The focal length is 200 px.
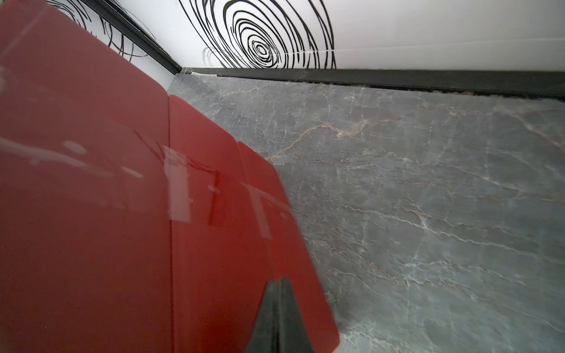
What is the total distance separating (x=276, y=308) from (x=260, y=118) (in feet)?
0.94

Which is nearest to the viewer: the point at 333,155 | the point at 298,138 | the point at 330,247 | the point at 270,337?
the point at 270,337

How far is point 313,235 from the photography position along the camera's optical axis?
21.3 cm

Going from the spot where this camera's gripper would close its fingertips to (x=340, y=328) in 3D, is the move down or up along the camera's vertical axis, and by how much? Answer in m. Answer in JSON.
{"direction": "down", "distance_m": 0.074}

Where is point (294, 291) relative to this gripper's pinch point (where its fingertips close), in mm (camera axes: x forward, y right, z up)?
(57, 13, -33)

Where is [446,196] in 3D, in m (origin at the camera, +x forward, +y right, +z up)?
(0.162, 0.140, -0.016)

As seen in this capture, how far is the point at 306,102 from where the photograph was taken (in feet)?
0.92

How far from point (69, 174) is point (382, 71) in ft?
1.00

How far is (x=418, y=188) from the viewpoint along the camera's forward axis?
175mm

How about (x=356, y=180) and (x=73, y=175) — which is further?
(x=356, y=180)

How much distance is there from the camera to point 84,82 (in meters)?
0.10

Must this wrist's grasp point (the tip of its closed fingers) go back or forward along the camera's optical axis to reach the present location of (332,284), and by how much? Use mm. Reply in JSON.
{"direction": "forward", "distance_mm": 92}

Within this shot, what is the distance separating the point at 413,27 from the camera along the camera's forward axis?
20.2cm

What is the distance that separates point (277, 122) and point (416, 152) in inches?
7.15

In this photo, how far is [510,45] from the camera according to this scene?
0.564 feet

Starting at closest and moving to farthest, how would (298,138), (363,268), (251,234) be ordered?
(251,234) → (363,268) → (298,138)

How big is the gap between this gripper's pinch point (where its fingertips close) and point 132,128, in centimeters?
11.1

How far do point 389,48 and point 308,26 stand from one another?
0.359ft

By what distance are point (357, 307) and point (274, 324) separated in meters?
0.14

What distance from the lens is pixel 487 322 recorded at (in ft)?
0.43

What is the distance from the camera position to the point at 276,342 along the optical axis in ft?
0.20

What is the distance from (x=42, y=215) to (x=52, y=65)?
0.07 m

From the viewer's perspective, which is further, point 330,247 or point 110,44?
point 110,44

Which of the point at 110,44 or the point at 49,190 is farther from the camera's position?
the point at 110,44

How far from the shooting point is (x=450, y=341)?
5.36 inches

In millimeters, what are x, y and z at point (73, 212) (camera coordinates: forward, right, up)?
(69, -72, -12)

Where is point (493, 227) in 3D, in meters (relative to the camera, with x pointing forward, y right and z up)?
(0.143, 0.157, -0.035)
